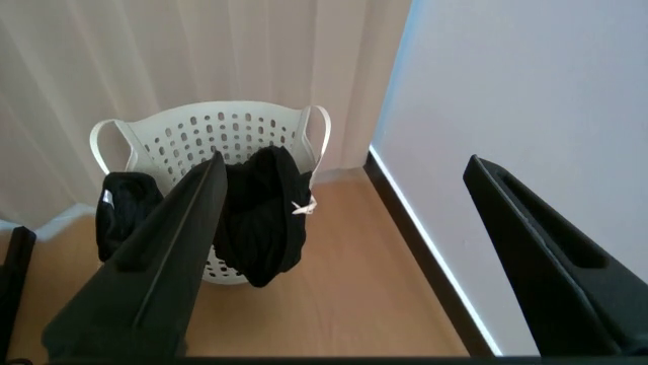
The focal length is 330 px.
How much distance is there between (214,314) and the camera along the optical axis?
801 millimetres

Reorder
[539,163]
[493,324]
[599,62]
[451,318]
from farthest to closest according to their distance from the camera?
[451,318] > [493,324] > [539,163] > [599,62]

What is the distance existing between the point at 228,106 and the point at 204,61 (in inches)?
5.44

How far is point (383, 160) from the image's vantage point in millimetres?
1058

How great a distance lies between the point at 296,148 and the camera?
33.67 inches

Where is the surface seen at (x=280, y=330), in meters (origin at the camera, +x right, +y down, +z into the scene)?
(-0.100, 0.354, 0.793)

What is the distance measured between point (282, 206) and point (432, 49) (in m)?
0.489

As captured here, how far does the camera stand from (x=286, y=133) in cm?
86.5

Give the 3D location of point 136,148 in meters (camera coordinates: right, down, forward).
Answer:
(-0.410, -0.077, 0.719)

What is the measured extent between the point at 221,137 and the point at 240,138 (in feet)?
0.170

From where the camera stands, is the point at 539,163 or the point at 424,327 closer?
the point at 539,163

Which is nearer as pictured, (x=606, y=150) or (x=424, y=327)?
(x=606, y=150)

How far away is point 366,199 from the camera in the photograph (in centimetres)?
110.4

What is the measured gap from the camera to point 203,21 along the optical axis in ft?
2.195

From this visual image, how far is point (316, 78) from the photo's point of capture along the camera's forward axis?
837 millimetres

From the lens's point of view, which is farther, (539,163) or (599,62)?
(539,163)

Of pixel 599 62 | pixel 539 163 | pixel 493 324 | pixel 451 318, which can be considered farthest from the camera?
pixel 451 318

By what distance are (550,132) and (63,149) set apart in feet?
3.298

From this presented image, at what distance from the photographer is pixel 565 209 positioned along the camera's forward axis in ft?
1.699

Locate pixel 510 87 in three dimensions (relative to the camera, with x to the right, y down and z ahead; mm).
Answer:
(329, -167, 570)

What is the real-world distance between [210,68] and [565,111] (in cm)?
69.8

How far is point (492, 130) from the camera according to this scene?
62.6 centimetres

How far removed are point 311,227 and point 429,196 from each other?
0.358 metres
